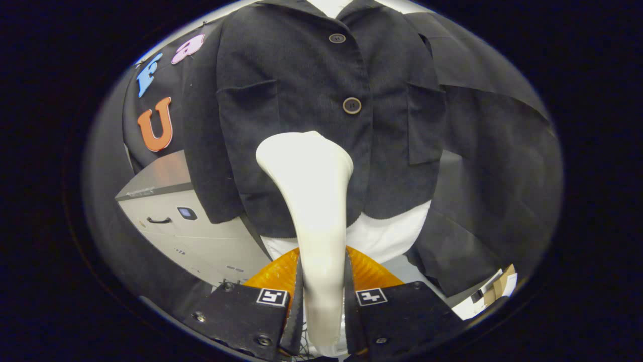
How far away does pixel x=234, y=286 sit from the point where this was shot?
6.0 cm
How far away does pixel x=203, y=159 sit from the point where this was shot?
17.5 cm
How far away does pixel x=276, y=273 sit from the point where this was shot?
8.9 cm
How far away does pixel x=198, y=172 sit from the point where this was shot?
17.8 cm
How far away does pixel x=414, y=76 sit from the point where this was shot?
16.8 cm
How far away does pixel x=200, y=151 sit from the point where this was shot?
16.9 cm
